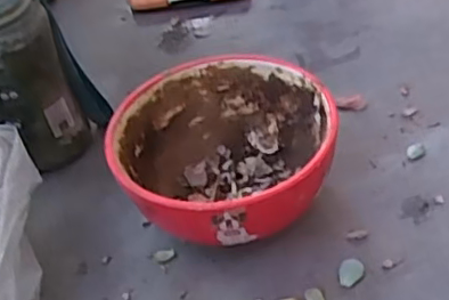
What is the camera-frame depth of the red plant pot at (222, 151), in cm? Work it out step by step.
Edges: (105, 148), (336, 148)
Real span across the line of sight ≈ 15.4 cm
Span in the image = 336 - 105 = 231 px
Focal length ≈ 690 px
Distance from the camera = focal length * real span / span in the image = 690 * 15.4 / 231 = 46.0 cm
